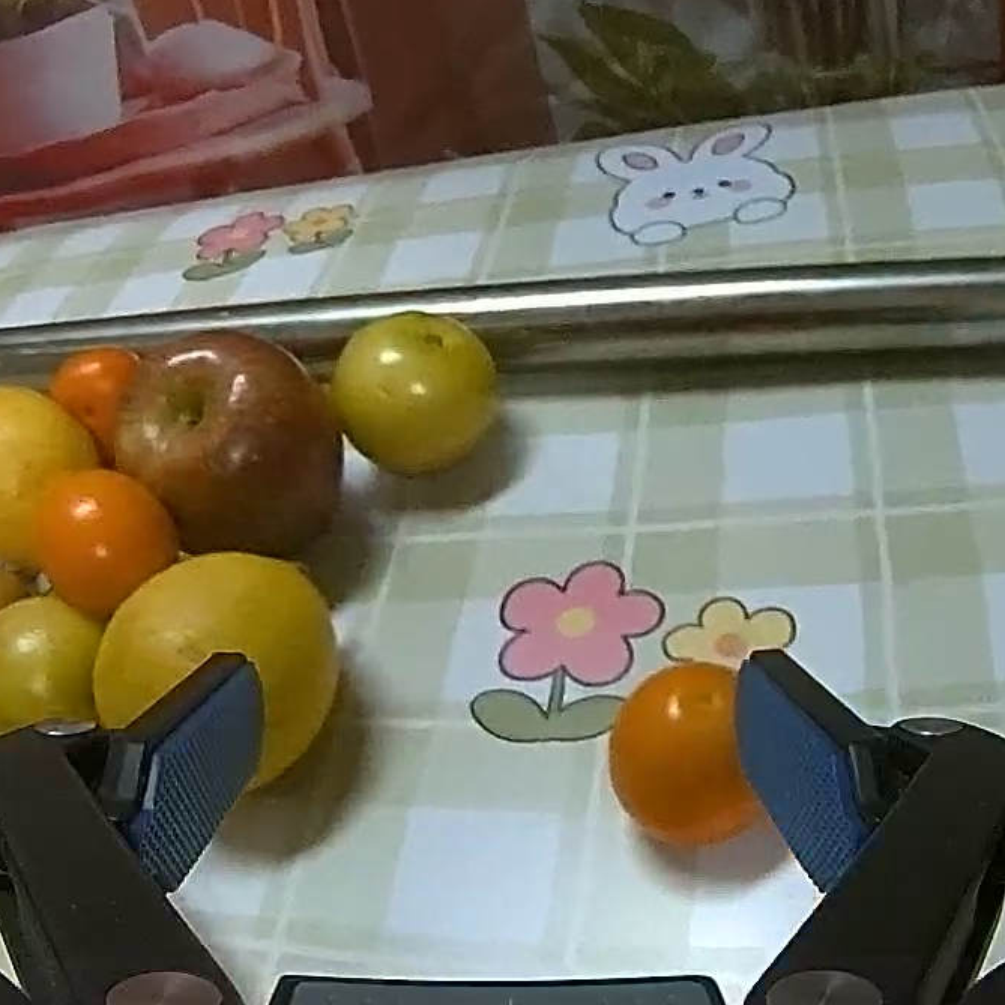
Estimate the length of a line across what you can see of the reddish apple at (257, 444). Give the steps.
Physical size ≈ 6.3 cm
Edges: (115, 435), (342, 450)
Apparent size = √((342 − 115)² + (450 − 435)²) = 227 px
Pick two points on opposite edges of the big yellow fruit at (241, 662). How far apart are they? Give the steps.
Physical size ≈ 5.4 cm
Edges: (115, 612), (333, 699)
Apparent size = √((333 − 115)² + (699 − 612)²) = 235 px
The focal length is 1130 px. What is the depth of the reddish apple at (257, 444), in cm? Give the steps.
Distance from the camera = focal length × physical size / apparent size = 1130 × 6.3 / 227 = 31.4 cm
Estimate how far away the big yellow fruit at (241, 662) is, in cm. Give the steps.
Distance from the camera = focal length × physical size / apparent size = 1130 × 5.4 / 235 = 26.0 cm
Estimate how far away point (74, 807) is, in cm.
8.1
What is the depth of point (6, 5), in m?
0.654
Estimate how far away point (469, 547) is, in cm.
30.6
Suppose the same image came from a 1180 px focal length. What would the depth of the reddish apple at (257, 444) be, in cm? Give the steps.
Distance from the camera = focal length × physical size / apparent size = 1180 × 6.3 / 227 = 32.7 cm
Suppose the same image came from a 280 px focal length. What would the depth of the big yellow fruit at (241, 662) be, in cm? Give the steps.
Distance from the camera = focal length × physical size / apparent size = 280 × 5.4 / 235 = 6.4 cm
